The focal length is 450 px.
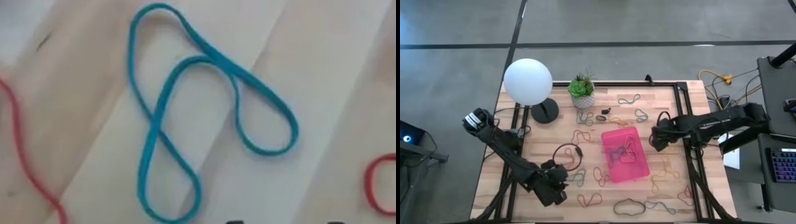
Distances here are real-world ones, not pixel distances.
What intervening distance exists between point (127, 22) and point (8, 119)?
6.4cm

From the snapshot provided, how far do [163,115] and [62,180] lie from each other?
1.91 inches

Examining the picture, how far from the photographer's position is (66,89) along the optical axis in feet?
0.636

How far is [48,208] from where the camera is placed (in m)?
0.181

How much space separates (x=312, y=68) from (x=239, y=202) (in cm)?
7.2

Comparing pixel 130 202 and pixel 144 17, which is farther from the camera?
pixel 144 17

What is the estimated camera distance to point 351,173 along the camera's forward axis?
197mm

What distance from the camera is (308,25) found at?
8.41 inches

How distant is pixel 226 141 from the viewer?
0.639 feet

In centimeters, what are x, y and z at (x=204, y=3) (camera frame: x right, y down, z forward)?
(0.4, -4.9, 21.1)

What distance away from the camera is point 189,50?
0.670 feet

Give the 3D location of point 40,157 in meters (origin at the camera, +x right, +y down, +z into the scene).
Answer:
(-0.062, 0.018, 0.186)

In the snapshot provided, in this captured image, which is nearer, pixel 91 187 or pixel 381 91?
pixel 91 187

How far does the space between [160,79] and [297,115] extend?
63 millimetres

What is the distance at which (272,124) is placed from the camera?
0.653 feet

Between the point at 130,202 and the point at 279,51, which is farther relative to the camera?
the point at 279,51

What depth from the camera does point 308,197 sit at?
192 mm

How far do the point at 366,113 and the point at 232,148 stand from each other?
2.63 inches

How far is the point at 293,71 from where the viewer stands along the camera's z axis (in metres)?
0.207

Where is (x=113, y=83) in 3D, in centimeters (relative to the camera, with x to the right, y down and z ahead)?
(-3.5, -1.1, 19.7)

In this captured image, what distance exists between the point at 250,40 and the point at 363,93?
0.194 feet
